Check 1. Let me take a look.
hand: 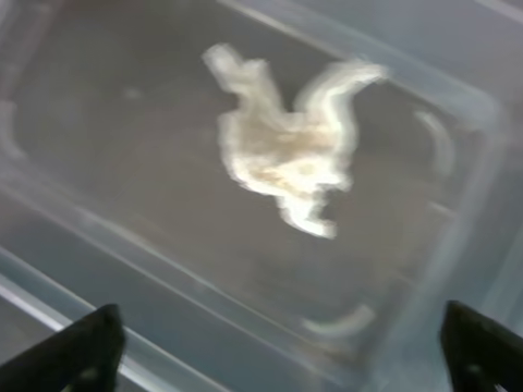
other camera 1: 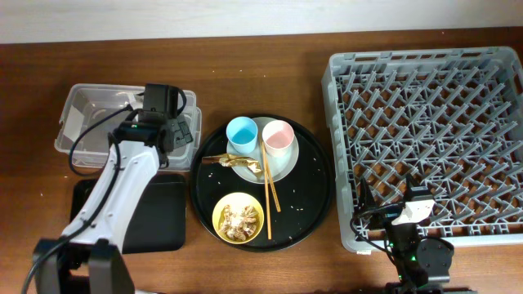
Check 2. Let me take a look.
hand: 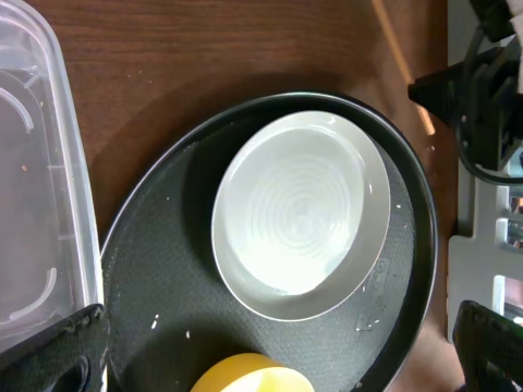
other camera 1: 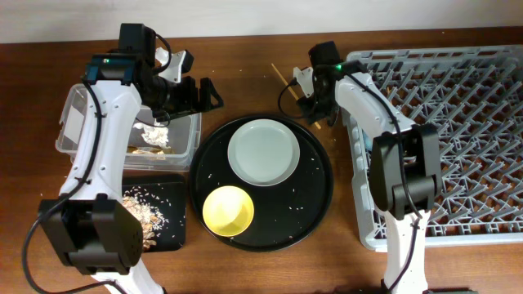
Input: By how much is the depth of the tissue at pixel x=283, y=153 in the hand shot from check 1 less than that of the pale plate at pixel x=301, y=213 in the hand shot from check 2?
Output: 11.1cm
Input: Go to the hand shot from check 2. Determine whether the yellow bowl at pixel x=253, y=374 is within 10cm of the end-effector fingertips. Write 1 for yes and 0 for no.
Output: 0
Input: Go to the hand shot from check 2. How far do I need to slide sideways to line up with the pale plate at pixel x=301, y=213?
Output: right 1.5cm
